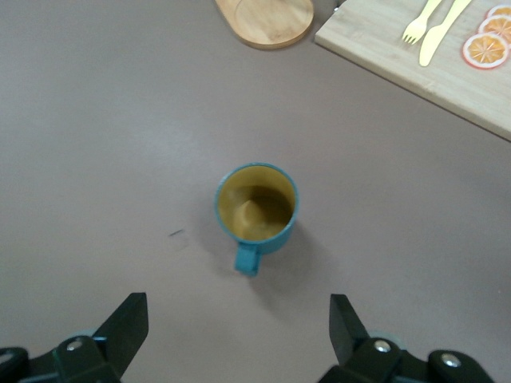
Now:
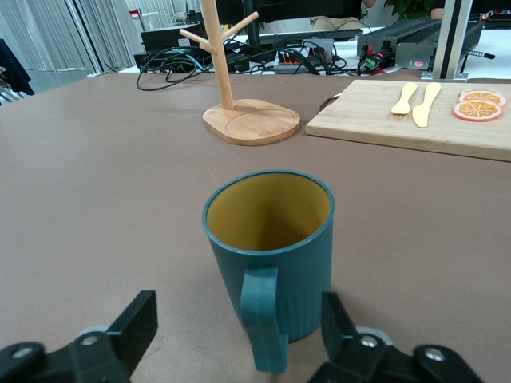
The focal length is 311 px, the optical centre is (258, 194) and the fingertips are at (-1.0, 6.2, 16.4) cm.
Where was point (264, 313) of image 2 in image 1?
[247, 270]
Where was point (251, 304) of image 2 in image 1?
[240, 264]
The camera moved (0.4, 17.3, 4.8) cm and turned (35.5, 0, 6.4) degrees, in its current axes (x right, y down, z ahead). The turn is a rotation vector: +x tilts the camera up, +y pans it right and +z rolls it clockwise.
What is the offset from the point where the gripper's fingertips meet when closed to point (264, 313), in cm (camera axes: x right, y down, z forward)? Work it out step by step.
In image 1: (247, 270)
Lens distortion: small
Corrected for the turn = (247, 270) rotated by (-35.5, 0, -6.4) degrees = (269, 556)
Disparity in y = 556 - 313 = 243 px
Pixels from centre = 556 - 194 = 362 px
Depth = (focal length · move down - pixels from centre · move ahead) / disparity = (311 · 17.3 - 362 · 4.8) / 243 = (5380.3 - 1737.6) / 243 = 3642.7 / 243 = 15.0 cm
Right of the camera = (x - centre x) · depth / focal length = (264 - 258) · 15.0 / 311 = 0.3 cm
Down from the camera = (y - centre y) · depth / focal length = (313 - 194) · 15.0 / 311 = 5.7 cm
From the fingertips = (right, down, depth) - fingertips = (0.3, 5.7, 15.0) - (-1.0, 6.2, 16.4) = (1.3, -0.5, -1.4) cm
Would the fingertips close on that exact spot? yes
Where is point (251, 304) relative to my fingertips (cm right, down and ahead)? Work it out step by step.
In image 1: (240, 264)
Lens distortion: small
Corrected for the turn = (240, 264) rotated by (-35.5, 0, -6.4) degrees = (258, 544)
Disparity in y = 544 - 304 = 240 px
Pixels from centre = 544 - 194 = 350 px
Depth = (focal length · move down - pixels from centre · move ahead) / disparity = (311 · 17.3 - 350 · 4.8) / 240 = (5380.3 - 1680) / 240 = 3700.3 / 240 = 15.4 cm
Right of the camera = (x - centre x) · depth / focal length = (251 - 258) · 15.4 / 311 = -0.3 cm
Down from the camera = (y - centre y) · depth / focal length = (304 - 194) · 15.4 / 311 = 5.4 cm
From the fingertips = (right, down, depth) - fingertips = (-0.3, 5.4, 15.4) - (-1.0, 6.2, 16.4) = (0.7, -0.8, -1.0) cm
Would the fingertips close on that exact spot? yes
